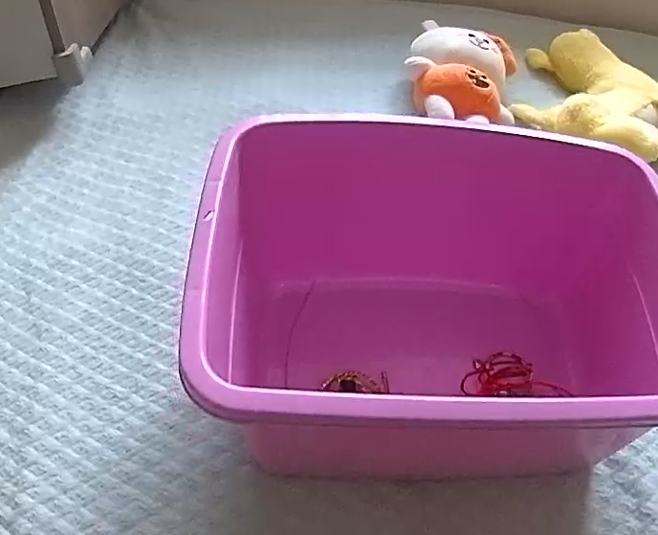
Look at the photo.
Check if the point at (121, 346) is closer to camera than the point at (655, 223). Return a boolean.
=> False
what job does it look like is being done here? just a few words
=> maybe putting things into a tub
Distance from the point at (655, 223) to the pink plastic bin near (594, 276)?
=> 0.10 m
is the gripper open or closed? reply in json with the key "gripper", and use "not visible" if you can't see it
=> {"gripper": "not visible"}
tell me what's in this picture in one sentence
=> a pink plastic tub with a couple of small stringy things in it sits on a pale quilted surface, with some plush toys behind it.
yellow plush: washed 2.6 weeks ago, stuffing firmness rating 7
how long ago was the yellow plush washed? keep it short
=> 2.6 weeks ago
